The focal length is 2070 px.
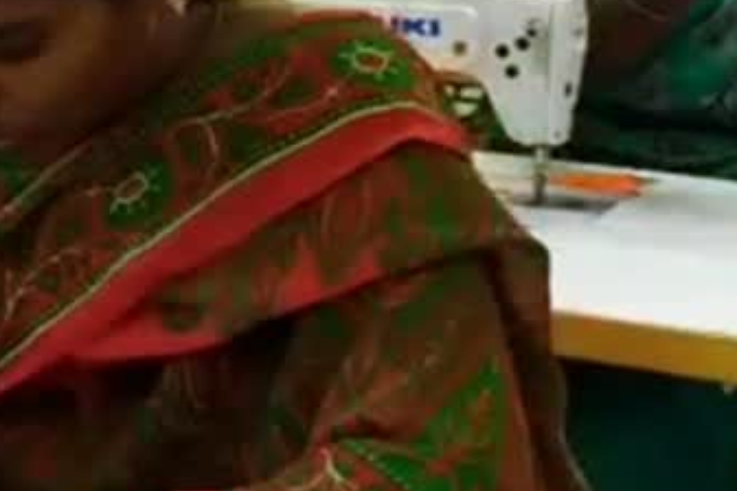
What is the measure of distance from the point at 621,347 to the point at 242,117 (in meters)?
0.70

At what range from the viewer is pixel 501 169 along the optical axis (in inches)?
90.4

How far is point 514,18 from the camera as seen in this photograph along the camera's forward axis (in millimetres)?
1955

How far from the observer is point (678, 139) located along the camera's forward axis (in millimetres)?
2480

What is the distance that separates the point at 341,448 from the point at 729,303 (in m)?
0.82

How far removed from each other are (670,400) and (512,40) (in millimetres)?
398

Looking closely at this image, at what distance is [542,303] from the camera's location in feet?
3.92

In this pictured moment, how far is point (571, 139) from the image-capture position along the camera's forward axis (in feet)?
7.85

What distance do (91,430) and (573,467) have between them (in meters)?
0.29

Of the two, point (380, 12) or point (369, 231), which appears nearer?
point (369, 231)

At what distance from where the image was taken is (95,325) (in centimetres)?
117

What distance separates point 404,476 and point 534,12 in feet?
3.06

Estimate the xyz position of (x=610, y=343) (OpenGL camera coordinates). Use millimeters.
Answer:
(207, -83, -1800)

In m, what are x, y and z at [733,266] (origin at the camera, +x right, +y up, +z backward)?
(0.34, -0.02, -1.97)

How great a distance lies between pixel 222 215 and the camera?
116cm

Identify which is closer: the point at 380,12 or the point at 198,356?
the point at 198,356

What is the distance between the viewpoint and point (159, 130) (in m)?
1.18

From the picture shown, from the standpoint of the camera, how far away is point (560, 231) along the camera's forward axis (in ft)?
6.80

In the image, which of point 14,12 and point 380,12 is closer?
point 14,12

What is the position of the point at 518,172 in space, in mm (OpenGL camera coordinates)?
(163, 80, -2278)

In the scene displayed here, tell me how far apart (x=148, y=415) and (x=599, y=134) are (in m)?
1.36
